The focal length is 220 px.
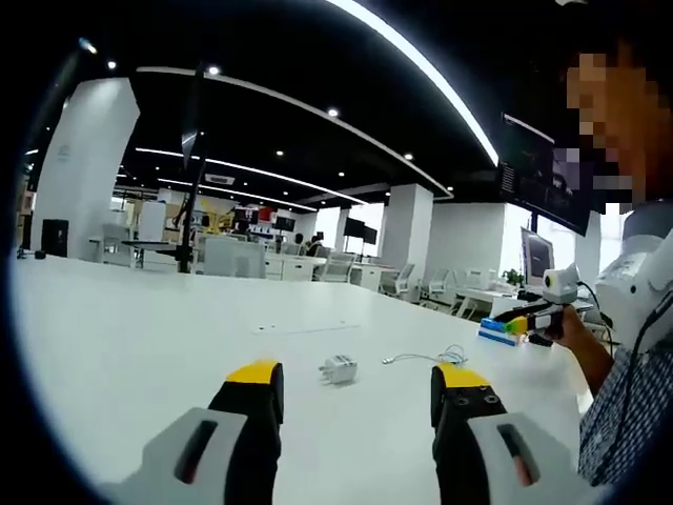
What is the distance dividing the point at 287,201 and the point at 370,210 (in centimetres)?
222.3

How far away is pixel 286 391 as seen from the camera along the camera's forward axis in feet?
0.83

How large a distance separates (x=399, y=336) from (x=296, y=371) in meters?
0.32

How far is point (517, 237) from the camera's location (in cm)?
366.6

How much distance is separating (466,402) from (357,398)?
0.814 ft

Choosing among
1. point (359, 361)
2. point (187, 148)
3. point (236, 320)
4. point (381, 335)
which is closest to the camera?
point (359, 361)

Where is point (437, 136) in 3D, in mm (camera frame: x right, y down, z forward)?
(1294, -1809, 2739)

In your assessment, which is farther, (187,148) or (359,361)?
(187,148)

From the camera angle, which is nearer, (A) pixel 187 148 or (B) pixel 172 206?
(B) pixel 172 206

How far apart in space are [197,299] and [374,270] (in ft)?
9.96

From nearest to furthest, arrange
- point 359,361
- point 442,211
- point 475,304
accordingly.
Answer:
point 359,361 → point 475,304 → point 442,211

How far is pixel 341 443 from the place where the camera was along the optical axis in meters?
0.17

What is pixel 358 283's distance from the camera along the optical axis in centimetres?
325.3

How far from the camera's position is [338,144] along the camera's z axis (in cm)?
354.7

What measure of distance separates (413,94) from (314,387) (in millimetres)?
2831

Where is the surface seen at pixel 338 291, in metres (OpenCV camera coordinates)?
(-0.058, 0.156, 1.038)

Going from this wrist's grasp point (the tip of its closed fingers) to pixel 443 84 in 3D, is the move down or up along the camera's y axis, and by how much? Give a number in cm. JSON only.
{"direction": "up", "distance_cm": 154.7}

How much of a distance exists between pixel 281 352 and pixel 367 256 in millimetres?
4952

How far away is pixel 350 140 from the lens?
339.0cm

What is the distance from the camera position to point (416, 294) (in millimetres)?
4666

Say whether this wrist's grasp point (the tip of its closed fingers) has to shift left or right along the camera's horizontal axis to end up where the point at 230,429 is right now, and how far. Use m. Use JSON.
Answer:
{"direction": "left", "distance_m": 0.035}

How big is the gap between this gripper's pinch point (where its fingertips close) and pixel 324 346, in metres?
0.33

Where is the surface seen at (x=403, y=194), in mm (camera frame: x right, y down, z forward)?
(1141, -1394, 4561)

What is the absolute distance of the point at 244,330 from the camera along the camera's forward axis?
41.9 cm

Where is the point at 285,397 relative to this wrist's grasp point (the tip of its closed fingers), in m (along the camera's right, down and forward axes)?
(-0.083, 0.131, 0.118)

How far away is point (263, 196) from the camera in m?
5.64
